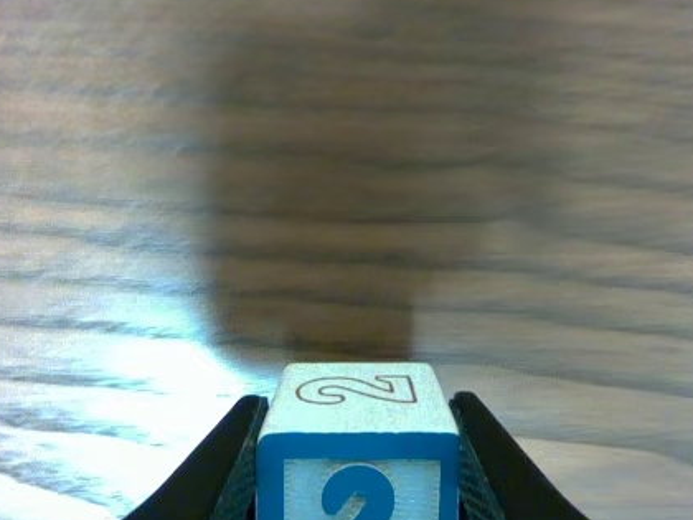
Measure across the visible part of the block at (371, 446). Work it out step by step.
Physical size: about 2.8 cm
Endpoints: (258, 446), (457, 446)
Apparent size = 457 - 258 = 199 px
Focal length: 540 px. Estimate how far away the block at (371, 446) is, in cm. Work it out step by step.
Distance from the camera = focal length * physical size / apparent size = 540 * 2.8 / 199 = 7.6 cm
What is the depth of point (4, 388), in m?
0.116
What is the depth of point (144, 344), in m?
0.116
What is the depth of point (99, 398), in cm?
11.7
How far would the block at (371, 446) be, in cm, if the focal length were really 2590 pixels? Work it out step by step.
Distance from the camera = focal length * physical size / apparent size = 2590 * 2.8 / 199 = 36.4 cm
